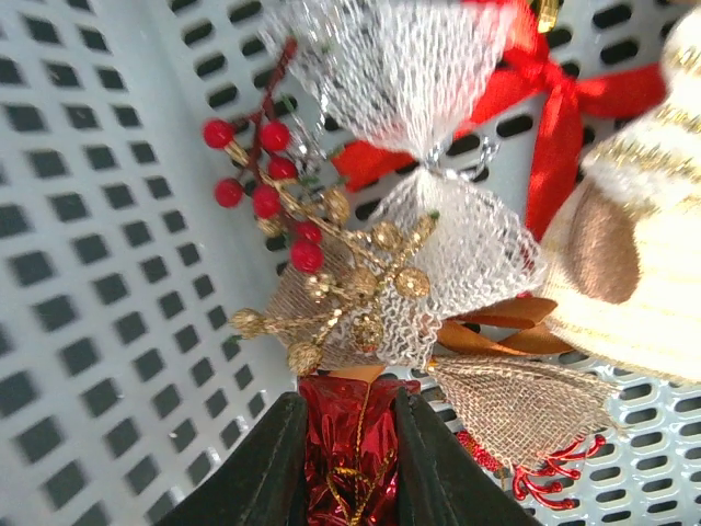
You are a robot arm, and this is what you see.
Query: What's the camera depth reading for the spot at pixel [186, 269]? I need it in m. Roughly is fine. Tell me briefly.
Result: Depth: 0.11 m.
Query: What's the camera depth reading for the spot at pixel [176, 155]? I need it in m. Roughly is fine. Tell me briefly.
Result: Depth: 0.12 m.
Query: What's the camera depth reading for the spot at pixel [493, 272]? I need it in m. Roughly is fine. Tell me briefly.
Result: Depth: 0.11 m.
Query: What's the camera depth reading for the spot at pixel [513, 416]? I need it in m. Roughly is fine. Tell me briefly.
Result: Depth: 0.13 m.
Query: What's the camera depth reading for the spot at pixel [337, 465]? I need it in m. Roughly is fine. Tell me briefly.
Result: Depth: 0.09 m.
